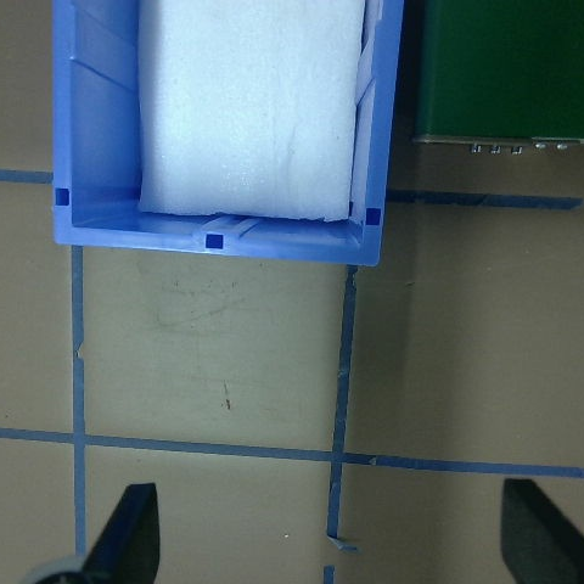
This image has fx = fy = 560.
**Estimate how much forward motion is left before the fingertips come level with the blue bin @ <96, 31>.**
Roughly 22.0 centimeters ahead of the tips.

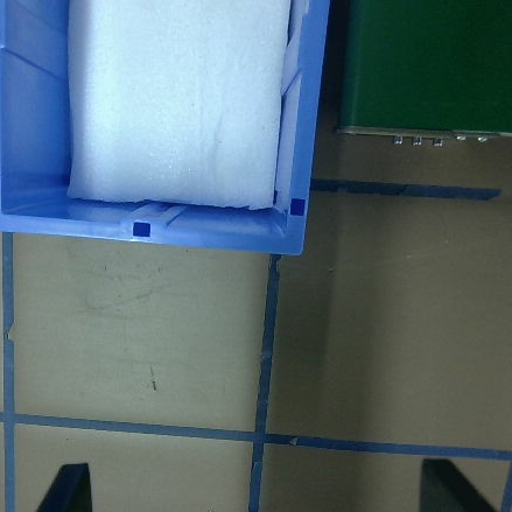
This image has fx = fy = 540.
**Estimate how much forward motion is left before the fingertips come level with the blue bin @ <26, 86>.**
Roughly 21.5 centimeters ahead of the tips.

